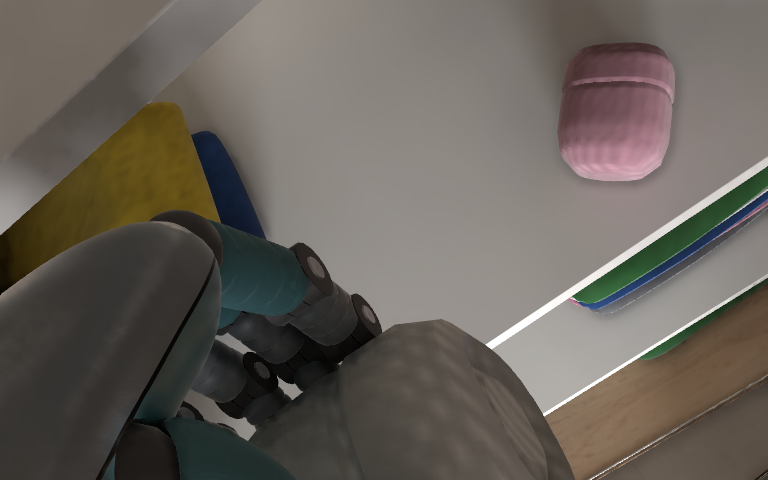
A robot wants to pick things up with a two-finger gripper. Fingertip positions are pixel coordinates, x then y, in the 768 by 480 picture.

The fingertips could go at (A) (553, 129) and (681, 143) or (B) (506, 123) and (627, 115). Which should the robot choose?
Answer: A

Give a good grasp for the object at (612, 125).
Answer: [[551, 120], [690, 116]]

